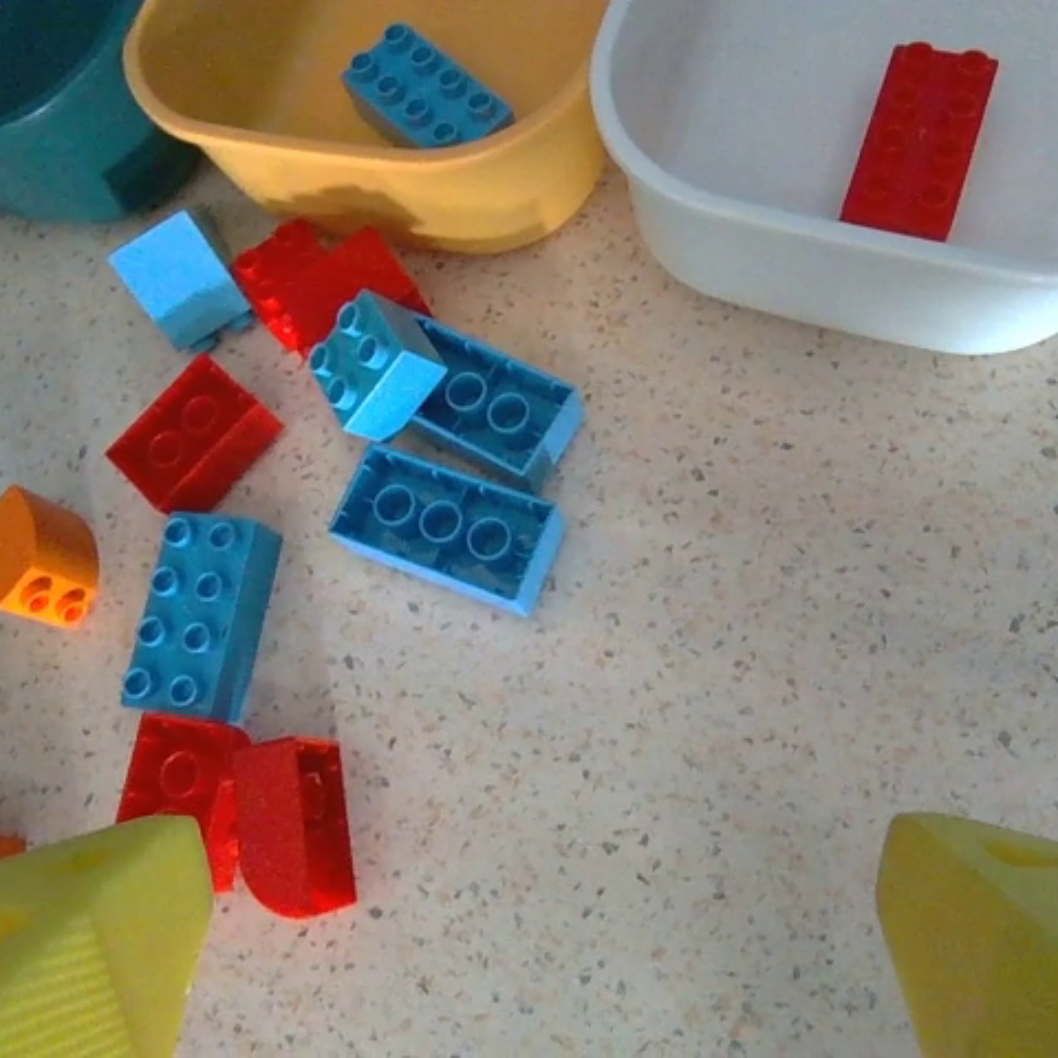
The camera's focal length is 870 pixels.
[request] Determine whether the light blue lego near 175,270 is wider than 6.9 cm.
[reply] no
[request] Width of the blue brick near 212,578 please. Answer in cm. Tell me briefly.
[reply] The blue brick near 212,578 measures 3.6 cm across.
[request] How far from the light blue lego near 175,270 is the red lego near 924,131? Answer in cm. Use a full sentence.
[reply] The estimated distance from the light blue lego near 175,270 to the red lego near 924,131 is 24.7 cm.
[request] Let me know the depth of the red lego near 924,131. Answer in cm. Use a full sentence.
[reply] From where the picture was taken, the red lego near 924,131 is about 26.1 cm away.
